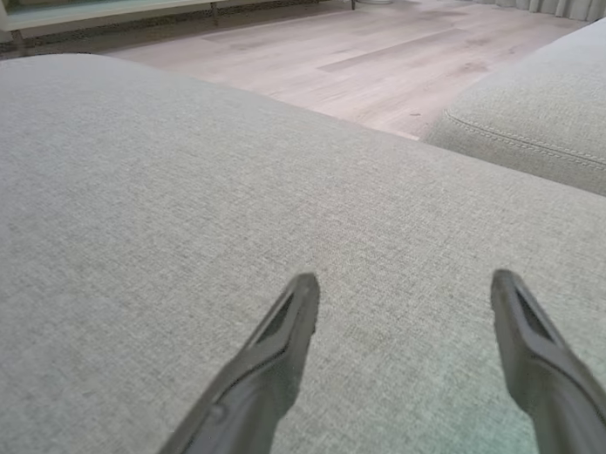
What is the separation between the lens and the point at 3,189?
241mm

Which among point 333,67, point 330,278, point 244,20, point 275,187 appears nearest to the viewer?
point 330,278

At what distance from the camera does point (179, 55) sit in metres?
1.974

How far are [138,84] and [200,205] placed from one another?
237 millimetres

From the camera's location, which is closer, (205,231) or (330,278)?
(330,278)

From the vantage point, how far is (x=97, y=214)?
0.698ft

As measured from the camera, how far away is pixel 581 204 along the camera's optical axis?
0.716 ft

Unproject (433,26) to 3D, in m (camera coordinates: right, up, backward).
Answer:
(0.767, 1.191, -2.492)

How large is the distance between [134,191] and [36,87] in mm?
238

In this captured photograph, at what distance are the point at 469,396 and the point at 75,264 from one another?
0.153 meters

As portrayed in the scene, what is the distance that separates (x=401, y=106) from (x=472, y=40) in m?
1.140

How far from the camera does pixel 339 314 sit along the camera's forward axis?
0.147 metres

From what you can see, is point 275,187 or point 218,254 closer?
point 218,254

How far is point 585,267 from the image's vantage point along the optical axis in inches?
6.30

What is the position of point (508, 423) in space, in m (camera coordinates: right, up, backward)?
(0.056, -0.055, -0.107)

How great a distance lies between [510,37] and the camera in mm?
2267

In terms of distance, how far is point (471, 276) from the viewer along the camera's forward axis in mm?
158

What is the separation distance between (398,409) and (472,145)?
1.185ft

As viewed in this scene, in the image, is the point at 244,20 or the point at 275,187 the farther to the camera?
the point at 244,20

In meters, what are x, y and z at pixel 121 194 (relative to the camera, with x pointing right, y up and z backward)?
(-0.084, 0.015, -0.227)

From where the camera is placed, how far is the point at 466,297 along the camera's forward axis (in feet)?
0.488

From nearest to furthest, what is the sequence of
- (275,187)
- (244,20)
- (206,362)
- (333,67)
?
1. (206,362)
2. (275,187)
3. (333,67)
4. (244,20)

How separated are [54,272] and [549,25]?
3.214 m
